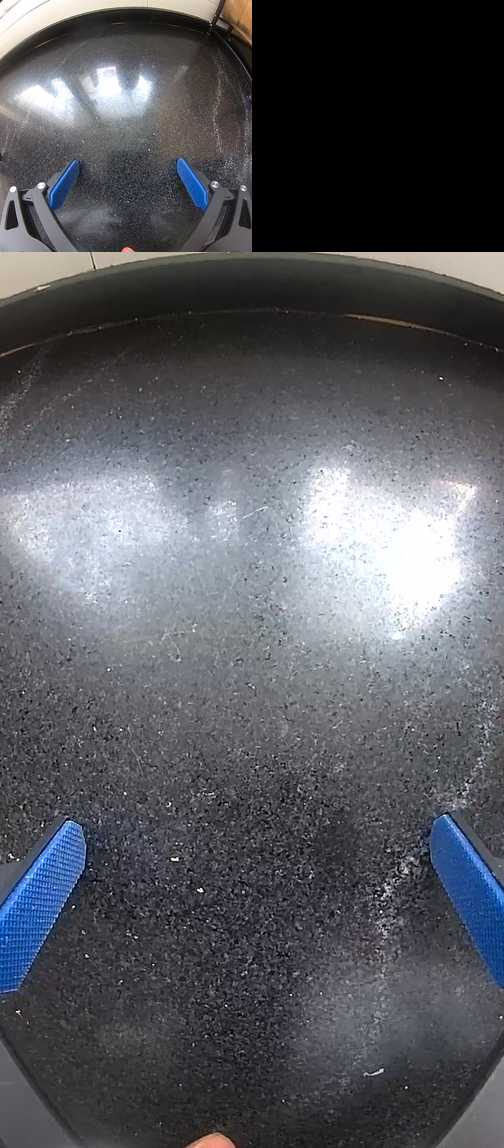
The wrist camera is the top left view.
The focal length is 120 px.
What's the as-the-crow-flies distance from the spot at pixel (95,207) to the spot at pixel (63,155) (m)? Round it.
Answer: I get 0.06 meters.
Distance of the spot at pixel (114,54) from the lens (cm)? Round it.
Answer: 15 centimeters.
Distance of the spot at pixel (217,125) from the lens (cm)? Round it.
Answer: Roughly 12 centimeters.
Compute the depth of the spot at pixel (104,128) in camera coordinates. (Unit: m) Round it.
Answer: Roughly 0.12 meters from the viewpoint.
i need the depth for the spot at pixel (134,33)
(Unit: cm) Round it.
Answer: I'd say 17 centimeters.
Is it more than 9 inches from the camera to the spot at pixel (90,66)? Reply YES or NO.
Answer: NO
